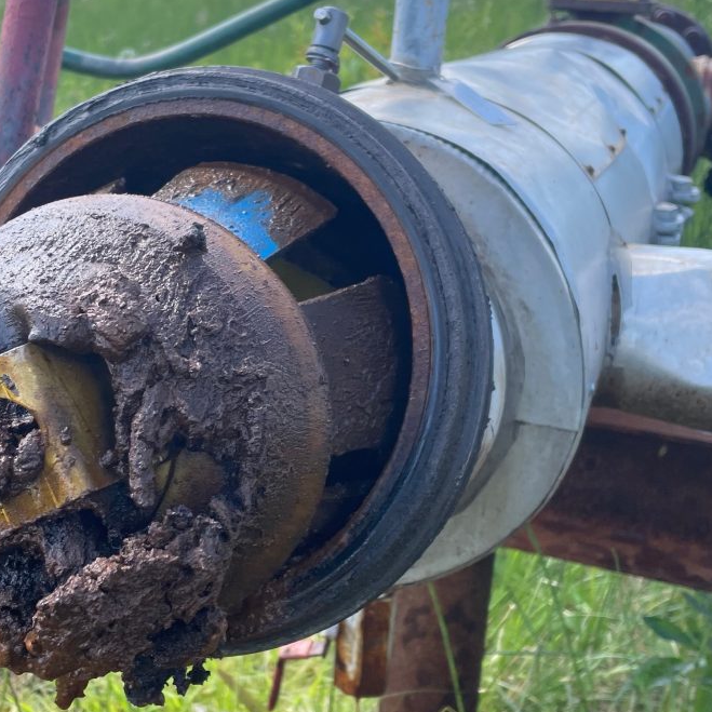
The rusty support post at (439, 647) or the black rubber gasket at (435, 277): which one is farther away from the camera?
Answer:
The rusty support post.
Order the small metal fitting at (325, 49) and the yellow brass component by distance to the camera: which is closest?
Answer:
The yellow brass component.
